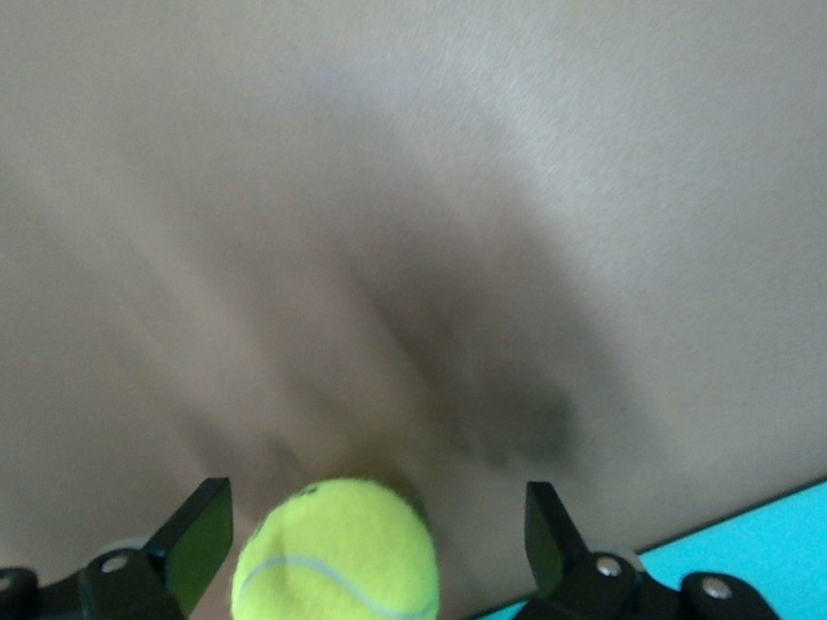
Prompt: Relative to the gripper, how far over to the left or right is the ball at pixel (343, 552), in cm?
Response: left by 1.0

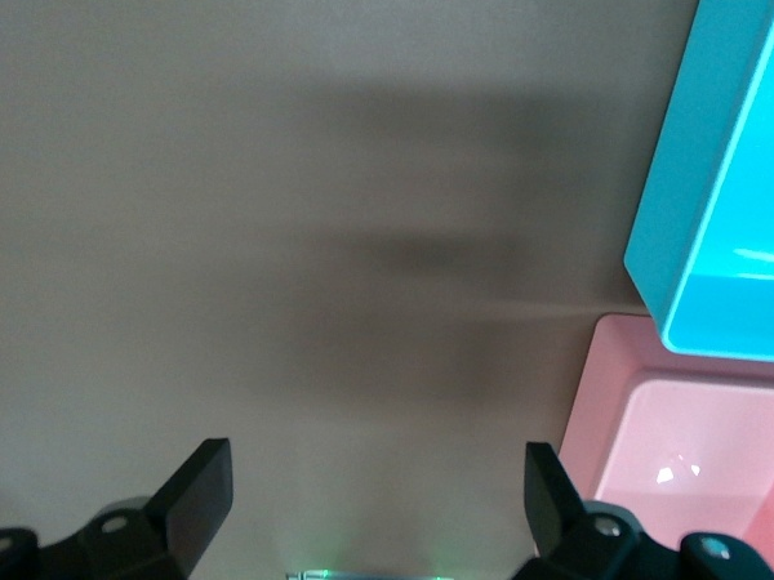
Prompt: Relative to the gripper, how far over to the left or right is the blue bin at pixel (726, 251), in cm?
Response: right by 25.5

